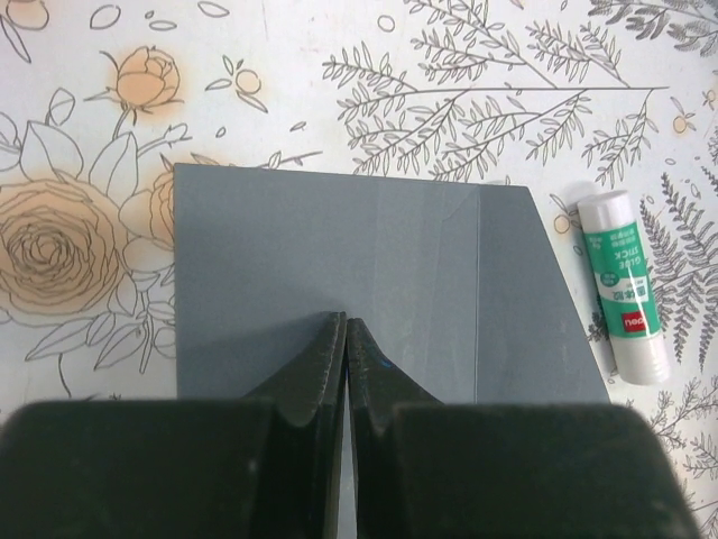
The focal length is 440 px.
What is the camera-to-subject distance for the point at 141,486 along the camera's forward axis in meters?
0.03

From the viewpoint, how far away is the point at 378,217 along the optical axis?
0.16 metres

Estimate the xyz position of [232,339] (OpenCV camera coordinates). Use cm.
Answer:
(-3.8, 2.1, 14.1)

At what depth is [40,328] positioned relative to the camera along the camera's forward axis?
0.403 ft

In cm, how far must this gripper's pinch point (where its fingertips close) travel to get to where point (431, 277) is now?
3.8

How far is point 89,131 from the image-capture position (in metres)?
0.12

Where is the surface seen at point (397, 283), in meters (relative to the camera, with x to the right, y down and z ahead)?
(0.017, 0.004, 0.160)

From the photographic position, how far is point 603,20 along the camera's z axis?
0.623 ft

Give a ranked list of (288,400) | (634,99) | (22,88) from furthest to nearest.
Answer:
1. (634,99)
2. (22,88)
3. (288,400)

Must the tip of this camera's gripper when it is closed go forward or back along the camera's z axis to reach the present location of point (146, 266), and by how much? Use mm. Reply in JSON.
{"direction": "back", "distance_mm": 18}

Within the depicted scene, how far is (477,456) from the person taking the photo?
0.101ft

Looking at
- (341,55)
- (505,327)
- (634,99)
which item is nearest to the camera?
(341,55)

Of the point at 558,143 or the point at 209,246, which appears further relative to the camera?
the point at 558,143

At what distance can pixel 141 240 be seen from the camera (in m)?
0.13

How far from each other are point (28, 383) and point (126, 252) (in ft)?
0.15

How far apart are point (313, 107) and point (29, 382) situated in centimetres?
11.9

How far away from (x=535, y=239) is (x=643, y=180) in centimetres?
7.0

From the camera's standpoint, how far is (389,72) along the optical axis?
0.513 ft

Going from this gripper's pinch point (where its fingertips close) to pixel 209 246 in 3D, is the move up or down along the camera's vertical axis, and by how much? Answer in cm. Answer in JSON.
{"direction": "up", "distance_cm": 2.6}

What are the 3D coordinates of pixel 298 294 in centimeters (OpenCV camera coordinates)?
(-1.7, 0.7, 14.8)

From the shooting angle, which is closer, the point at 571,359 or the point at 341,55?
the point at 341,55

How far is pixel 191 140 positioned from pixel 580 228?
6.30 inches

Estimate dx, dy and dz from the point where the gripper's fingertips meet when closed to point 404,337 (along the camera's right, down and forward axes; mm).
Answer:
(21, 5, 12)

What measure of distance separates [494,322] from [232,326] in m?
0.10

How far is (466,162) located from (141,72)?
115 mm

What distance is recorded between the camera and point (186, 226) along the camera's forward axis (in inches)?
5.32

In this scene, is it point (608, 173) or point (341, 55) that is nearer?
point (341, 55)
